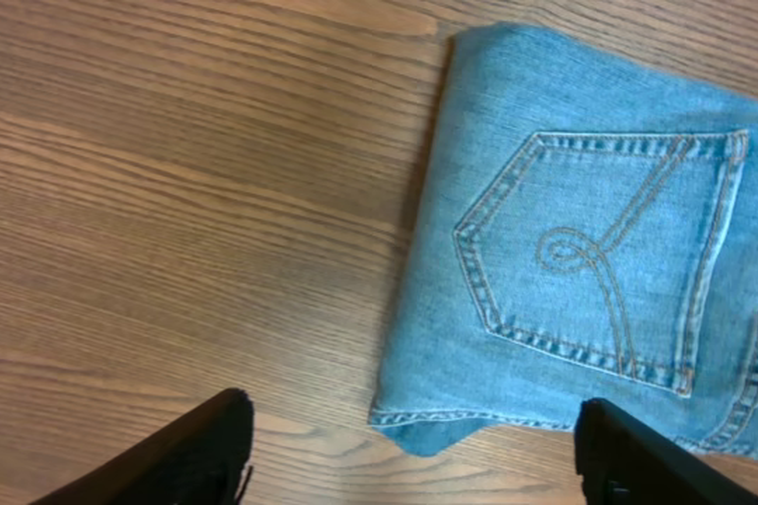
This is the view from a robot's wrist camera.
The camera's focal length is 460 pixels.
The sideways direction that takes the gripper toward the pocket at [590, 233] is right.
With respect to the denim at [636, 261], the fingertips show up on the left side of the frame.
